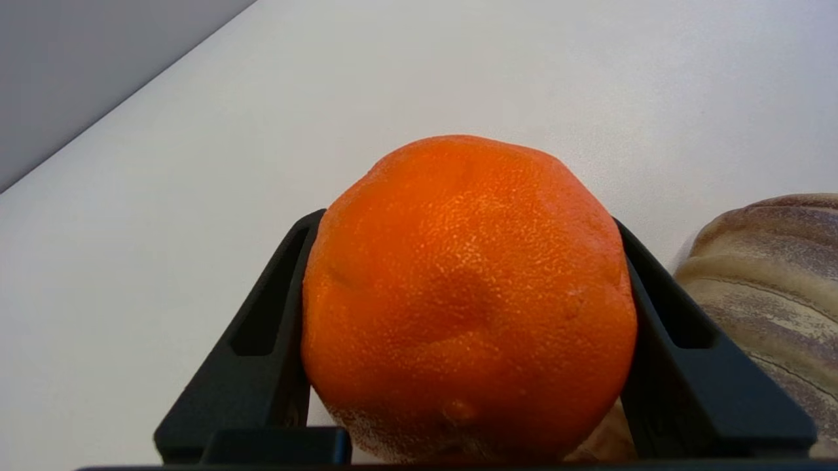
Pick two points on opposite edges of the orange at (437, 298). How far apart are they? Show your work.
Real span: about 6.0 cm
Edge pixels: (303, 298), (631, 298)
Apparent span = 631 - 303 = 328 px
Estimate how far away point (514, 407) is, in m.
0.066
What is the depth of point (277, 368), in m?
0.071
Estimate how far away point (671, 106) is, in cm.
17.0
